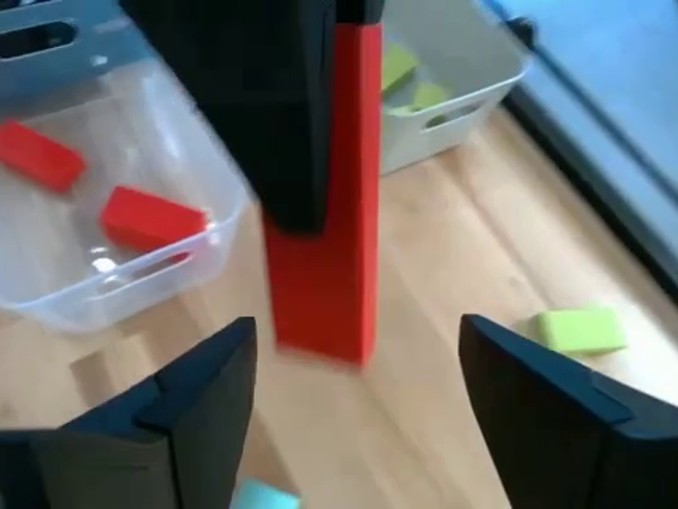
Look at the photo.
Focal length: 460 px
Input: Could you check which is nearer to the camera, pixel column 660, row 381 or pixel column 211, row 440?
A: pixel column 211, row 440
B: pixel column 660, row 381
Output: A
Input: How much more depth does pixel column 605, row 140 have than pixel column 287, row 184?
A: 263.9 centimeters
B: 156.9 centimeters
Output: B
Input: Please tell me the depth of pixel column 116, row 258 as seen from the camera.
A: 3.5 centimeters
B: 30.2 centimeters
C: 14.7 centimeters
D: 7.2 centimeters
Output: B
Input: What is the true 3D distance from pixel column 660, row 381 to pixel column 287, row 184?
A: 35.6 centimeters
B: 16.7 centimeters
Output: A
